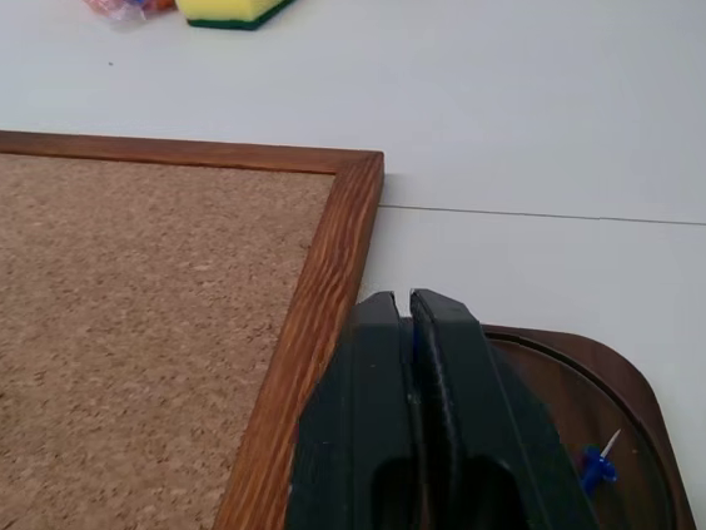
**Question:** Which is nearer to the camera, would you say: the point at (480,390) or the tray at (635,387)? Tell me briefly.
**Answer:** the point at (480,390)

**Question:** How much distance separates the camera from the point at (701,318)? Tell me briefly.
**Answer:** Roughly 0.167 metres.

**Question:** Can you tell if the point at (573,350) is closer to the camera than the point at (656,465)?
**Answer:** no

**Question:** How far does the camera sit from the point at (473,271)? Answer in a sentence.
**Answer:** That's 0.185 metres.

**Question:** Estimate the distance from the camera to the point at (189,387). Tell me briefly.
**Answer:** Maybe 0.139 metres.

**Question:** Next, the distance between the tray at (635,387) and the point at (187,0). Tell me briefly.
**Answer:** Straight line: 0.384 metres.

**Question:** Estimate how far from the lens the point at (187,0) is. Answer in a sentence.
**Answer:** It's roughly 0.365 metres from the lens.

